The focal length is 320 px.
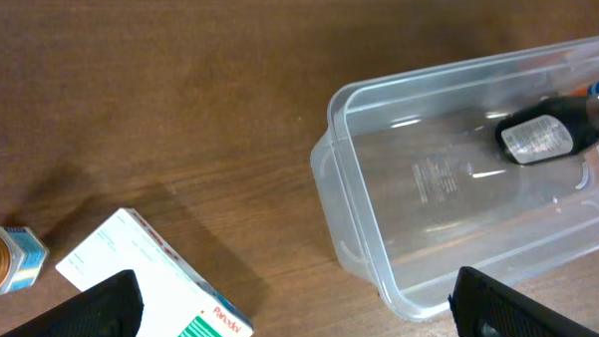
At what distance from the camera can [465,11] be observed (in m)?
0.34

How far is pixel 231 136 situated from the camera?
26.3cm

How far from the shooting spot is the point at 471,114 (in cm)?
31.8

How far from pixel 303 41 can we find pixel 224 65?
0.248 feet

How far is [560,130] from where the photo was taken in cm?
24.8

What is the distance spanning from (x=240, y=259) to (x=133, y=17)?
21.5cm

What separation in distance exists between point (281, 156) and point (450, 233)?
0.547ft

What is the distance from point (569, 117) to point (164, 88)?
0.32 meters

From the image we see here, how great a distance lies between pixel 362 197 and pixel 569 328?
0.12 meters

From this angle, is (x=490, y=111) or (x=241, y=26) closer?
(x=241, y=26)

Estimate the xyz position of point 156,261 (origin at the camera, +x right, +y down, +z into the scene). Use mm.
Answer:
(-91, 60, 205)

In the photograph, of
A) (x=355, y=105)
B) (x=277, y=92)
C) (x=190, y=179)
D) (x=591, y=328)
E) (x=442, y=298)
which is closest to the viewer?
(x=442, y=298)

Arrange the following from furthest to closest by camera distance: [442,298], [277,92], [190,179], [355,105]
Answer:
1. [277,92]
2. [190,179]
3. [355,105]
4. [442,298]

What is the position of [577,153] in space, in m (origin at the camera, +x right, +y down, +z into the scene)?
(0.221, -0.012, 0.253)

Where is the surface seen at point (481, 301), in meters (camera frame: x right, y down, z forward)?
(0.046, 0.034, 0.080)

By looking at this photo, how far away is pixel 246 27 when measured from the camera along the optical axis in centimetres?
28.6

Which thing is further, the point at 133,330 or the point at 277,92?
the point at 277,92

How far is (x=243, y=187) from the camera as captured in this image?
0.26m

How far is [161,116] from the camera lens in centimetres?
25.5

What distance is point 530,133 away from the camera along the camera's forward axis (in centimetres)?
27.1

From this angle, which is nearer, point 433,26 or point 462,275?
point 462,275

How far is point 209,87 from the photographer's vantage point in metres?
0.27

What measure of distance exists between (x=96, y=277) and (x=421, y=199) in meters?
0.25
